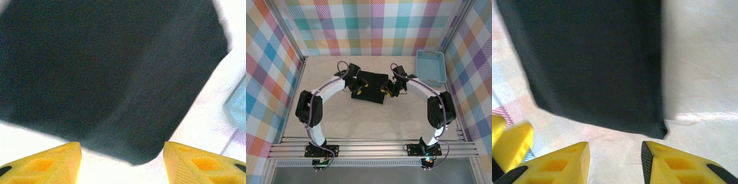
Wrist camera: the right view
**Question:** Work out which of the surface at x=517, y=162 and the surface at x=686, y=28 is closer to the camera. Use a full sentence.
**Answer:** When the surface at x=517, y=162 and the surface at x=686, y=28 are compared by distance to the camera, the closer is the surface at x=686, y=28.

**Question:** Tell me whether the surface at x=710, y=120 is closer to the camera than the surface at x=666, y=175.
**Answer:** no

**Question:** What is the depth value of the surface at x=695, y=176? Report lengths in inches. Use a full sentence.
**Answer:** The surface at x=695, y=176 is at a depth of 2 inches.

